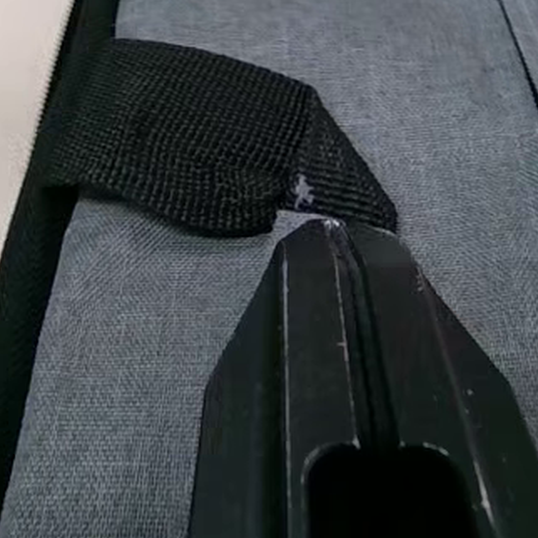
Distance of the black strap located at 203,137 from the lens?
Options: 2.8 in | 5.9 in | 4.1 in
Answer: 4.1 in
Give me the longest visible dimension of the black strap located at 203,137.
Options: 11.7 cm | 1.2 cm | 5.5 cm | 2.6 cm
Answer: 5.5 cm
